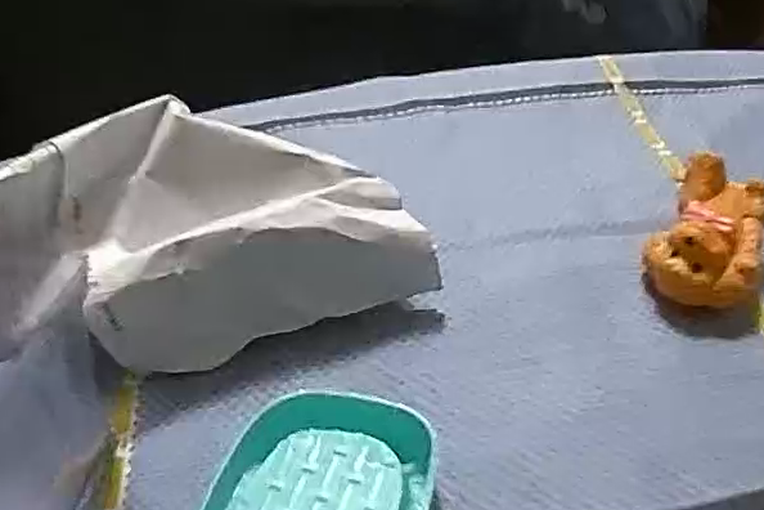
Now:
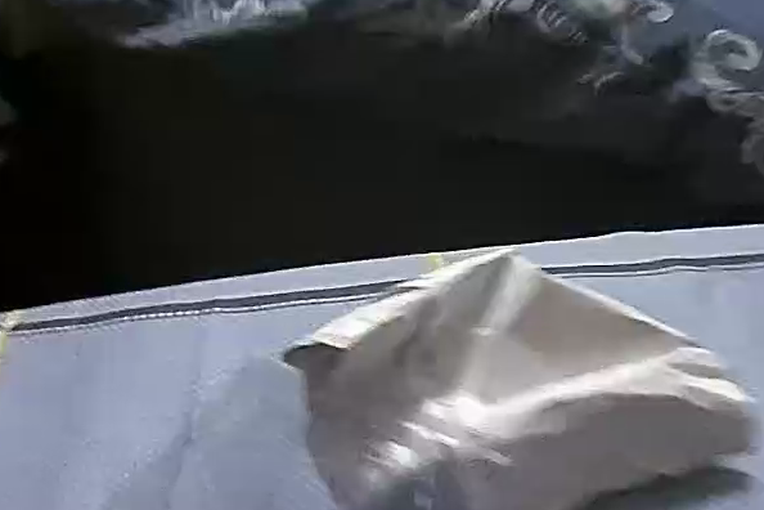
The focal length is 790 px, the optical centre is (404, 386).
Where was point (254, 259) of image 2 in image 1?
hidden
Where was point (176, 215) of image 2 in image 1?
[29, 117]
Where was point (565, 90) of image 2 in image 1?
out of view
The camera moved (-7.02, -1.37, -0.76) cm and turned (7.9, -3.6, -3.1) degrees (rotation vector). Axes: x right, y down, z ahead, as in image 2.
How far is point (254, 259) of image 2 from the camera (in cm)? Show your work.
In image 1: hidden, so can't triangulate
Depth: about 59.5 cm
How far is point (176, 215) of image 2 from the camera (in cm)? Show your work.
In image 1: (29, 117)
Lens distortion: too large to triangulate
Depth: about 60.0 cm
